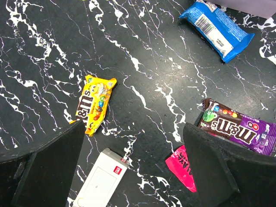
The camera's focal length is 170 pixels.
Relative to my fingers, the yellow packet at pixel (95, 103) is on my left.
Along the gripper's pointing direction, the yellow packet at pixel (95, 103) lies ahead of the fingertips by 12.4 centimetres.
